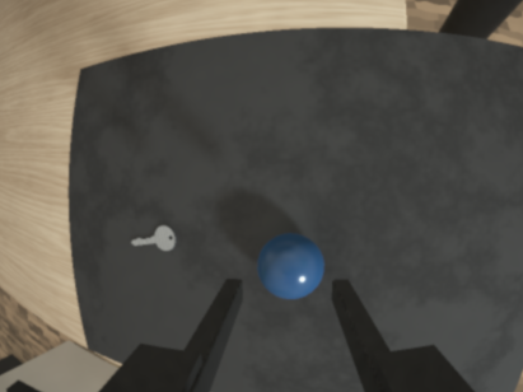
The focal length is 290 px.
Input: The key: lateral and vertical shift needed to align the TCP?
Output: Left by 11.5 cm, up by 0.1 cm
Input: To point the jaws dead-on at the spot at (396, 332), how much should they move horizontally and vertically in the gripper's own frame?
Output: Right by 9.1 cm, down by 7.3 cm
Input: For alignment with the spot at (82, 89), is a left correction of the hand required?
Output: Yes
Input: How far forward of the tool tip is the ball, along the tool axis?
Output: 4.1 cm
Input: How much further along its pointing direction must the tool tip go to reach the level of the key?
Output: 10.6 cm
